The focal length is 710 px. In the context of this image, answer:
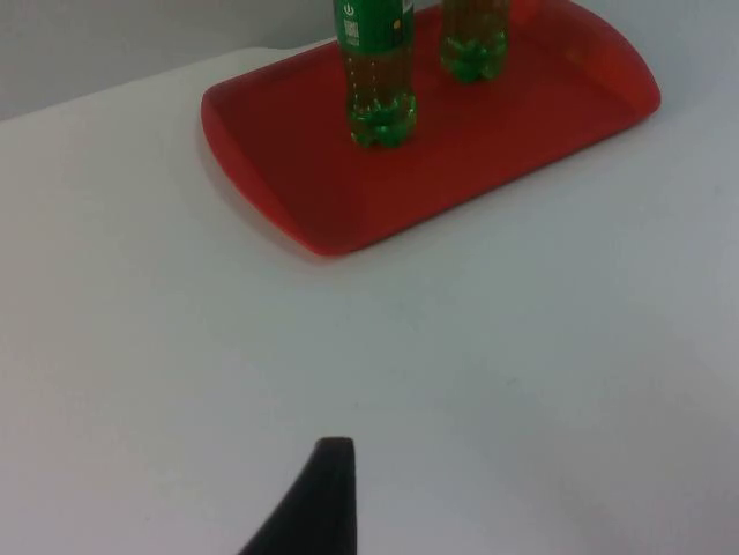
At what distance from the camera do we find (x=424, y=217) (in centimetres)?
56.1

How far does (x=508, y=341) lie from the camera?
48.3cm

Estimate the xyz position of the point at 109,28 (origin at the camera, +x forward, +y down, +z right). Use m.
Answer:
(0.664, -0.244, -0.246)

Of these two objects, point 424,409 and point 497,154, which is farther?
point 497,154

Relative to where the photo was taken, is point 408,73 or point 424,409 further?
point 408,73

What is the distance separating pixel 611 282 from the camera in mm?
512

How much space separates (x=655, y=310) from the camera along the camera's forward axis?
19.46 inches

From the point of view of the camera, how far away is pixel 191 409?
1.517 ft

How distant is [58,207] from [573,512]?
18.37 inches

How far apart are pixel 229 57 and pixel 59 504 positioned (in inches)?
18.93

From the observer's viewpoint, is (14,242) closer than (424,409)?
No

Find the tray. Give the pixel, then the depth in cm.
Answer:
[462,162], 59.9 cm

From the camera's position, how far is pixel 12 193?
0.612 meters

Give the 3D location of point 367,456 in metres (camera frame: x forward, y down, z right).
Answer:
(0.433, 0.101, -0.004)

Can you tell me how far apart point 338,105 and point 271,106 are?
0.063 metres

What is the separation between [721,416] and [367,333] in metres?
0.229

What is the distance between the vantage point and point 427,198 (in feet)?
1.877

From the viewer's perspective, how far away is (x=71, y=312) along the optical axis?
0.522 metres
